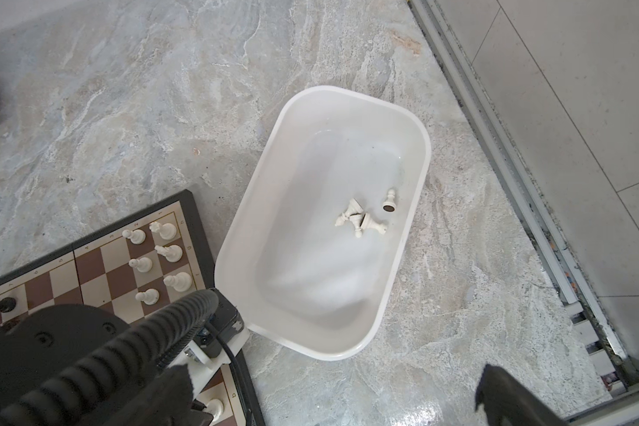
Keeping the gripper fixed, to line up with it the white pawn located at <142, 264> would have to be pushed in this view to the right.
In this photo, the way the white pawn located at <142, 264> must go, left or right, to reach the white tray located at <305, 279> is right.
